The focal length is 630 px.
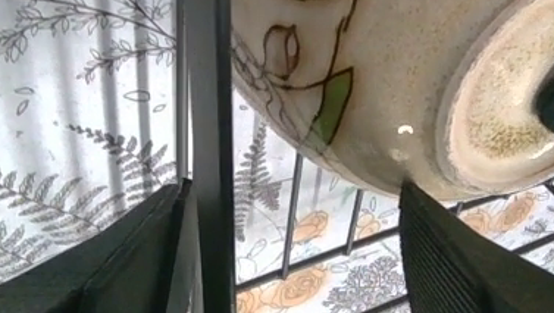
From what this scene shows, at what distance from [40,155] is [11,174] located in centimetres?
1.0

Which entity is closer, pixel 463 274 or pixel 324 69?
pixel 463 274

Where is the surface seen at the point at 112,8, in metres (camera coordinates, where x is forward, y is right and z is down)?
(0.179, -0.047, -0.042)

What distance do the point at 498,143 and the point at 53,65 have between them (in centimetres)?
12.3

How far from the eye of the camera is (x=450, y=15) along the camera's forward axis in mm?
118

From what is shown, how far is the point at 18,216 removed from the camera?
0.207 m

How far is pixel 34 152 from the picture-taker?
7.71 inches

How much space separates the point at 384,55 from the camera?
0.410 feet

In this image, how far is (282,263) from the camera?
291mm

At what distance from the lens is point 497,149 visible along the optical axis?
0.467 feet

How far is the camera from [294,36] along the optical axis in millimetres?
132

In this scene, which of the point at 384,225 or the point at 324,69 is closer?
the point at 324,69

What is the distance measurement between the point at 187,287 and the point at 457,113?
0.069 m

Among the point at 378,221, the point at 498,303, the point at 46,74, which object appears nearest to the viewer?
the point at 498,303

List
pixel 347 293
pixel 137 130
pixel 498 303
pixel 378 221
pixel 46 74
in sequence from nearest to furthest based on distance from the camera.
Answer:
pixel 498 303 < pixel 46 74 < pixel 137 130 < pixel 378 221 < pixel 347 293

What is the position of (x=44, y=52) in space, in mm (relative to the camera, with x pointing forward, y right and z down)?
(177, -65, -29)

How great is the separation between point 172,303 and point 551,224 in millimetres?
341

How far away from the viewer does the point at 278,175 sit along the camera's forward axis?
0.833 feet

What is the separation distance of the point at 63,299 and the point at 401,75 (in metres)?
0.077

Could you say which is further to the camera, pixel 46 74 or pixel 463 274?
pixel 46 74

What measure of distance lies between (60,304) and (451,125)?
85 mm

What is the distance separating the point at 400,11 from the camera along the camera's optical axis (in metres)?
0.121

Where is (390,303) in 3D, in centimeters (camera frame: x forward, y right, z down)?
(35.8, 6.4, 8.2)
